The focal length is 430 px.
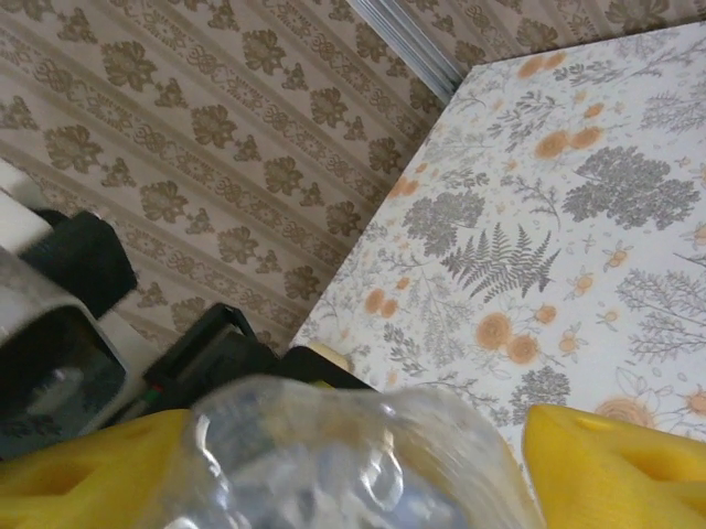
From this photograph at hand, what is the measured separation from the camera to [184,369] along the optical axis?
5.19 inches

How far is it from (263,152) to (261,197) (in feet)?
0.243

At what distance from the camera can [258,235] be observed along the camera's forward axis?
0.739 meters

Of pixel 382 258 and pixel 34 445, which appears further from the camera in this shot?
pixel 382 258

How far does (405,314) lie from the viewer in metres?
0.554

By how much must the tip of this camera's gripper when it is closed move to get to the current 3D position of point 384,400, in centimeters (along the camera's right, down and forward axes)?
(0.7, 0.3, 2.8)

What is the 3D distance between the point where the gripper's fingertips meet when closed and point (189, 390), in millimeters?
57

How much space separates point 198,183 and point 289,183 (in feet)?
0.491

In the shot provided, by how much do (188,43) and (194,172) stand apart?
7.31 inches

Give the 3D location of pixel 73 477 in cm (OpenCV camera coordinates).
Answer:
(-4.7, 3.6, 7.1)

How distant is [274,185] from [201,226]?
0.450 ft

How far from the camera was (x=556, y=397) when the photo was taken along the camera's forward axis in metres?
0.356

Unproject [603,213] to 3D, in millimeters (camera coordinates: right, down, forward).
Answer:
(236, -49, 407)

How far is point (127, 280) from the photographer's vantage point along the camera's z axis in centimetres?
8.9

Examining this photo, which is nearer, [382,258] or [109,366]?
[109,366]

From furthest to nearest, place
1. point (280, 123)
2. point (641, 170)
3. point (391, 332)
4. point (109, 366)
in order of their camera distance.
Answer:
point (280, 123) > point (391, 332) > point (641, 170) > point (109, 366)

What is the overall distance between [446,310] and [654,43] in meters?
0.370

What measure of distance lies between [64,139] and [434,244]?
52.8 cm

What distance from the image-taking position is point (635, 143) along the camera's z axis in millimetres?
419

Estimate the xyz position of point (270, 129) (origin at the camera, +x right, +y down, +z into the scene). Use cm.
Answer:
(-14.0, -22.1, 70.5)

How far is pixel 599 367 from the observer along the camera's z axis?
342 mm

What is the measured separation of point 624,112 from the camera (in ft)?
1.470

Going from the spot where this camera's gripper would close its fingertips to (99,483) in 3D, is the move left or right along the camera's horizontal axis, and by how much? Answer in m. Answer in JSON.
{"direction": "left", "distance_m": 0.039}

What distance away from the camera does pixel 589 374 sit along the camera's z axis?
34.5 centimetres

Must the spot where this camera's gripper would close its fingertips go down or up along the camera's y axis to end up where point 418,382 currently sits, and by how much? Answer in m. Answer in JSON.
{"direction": "down", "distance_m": 0.097}

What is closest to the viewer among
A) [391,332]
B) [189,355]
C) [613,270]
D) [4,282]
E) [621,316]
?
[4,282]

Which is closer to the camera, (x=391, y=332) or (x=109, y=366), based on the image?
(x=109, y=366)
